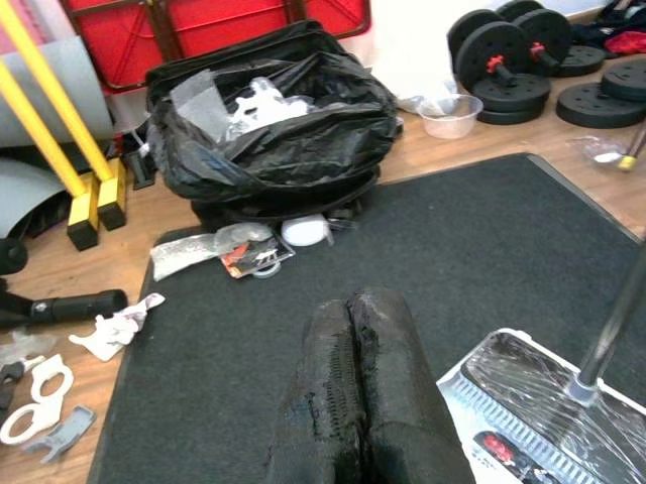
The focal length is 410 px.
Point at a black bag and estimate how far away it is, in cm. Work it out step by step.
Pixel: (297, 166)
Edges: (158, 165), (389, 92)
Apparent size = sqrt((389 - 158)^2 + (165 - 92)^2) = 242 px
Real size ≈ 46.9 cm
Distance = focal length * real size / apparent size = 410 * 46.9 / 242 = 79.5 cm
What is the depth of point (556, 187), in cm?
86.2
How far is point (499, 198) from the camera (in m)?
0.86
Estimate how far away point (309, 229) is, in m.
0.84
